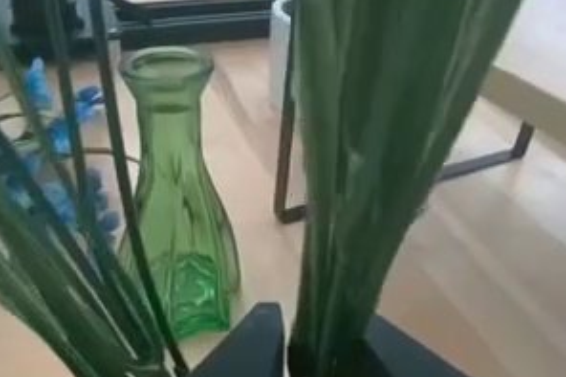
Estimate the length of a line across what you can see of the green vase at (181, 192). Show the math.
Real size: about 13.0 cm
Edges: (163, 49), (200, 331)
Size in the image = sqrt((200 - 163)^2 + (331 - 49)^2) = 284 px
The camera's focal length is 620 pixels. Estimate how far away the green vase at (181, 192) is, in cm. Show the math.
Depth = focal length * real size / size in the image = 620 * 13.0 / 284 = 28.4 cm
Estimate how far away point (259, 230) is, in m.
0.369
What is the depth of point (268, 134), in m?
0.460
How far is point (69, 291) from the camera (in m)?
0.110
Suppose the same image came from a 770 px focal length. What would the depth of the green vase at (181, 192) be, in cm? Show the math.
Depth = focal length * real size / size in the image = 770 * 13.0 / 284 = 35.2 cm
